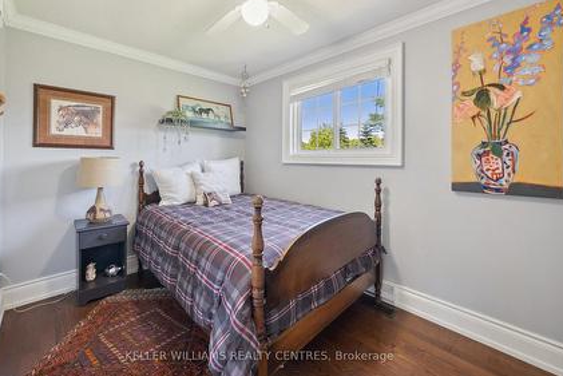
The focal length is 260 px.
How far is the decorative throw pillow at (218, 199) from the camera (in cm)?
286.1
